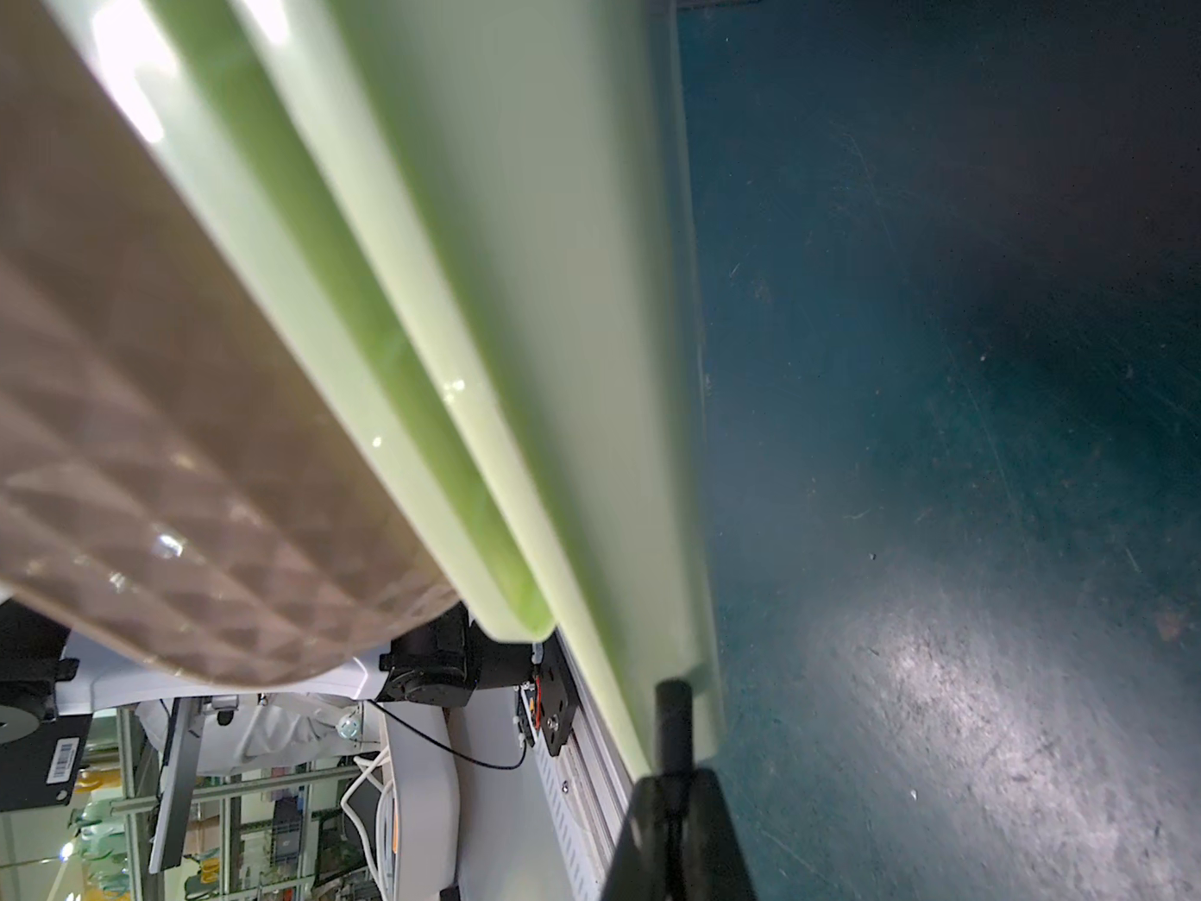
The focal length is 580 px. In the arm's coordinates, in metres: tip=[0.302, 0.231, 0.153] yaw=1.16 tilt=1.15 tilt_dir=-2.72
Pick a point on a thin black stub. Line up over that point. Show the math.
Thin black stub: at (673, 721)
Going straight down, the gripper lands at: (1094, 732)
Gap right in the picture: about 0.004 m
Gap up in the picture: about 0.015 m
Picture right, in the arm's axes = (cos(yaw), sin(yaw)) = (cos(1.16), sin(1.16)) = (0.399, 0.917)
Picture up, in the arm's axes = (-sin(yaw), cos(yaw)) = (-0.917, 0.399)
Move = gap right * picture right + gap up * picture up = 0.004 * (0.399, 0.917) + 0.015 * (-0.917, 0.399) = (-0.012, 0.010) m
Goal = tip + move = (0.302, 0.231) + (-0.012, 0.010) = (0.290, 0.241) m
Length of the move = sqrt((-0.012)^2 + 0.010^2) = 0.016 m
Lined up before moving (within 0.02 m)? 0.016 < 0.02, so yes
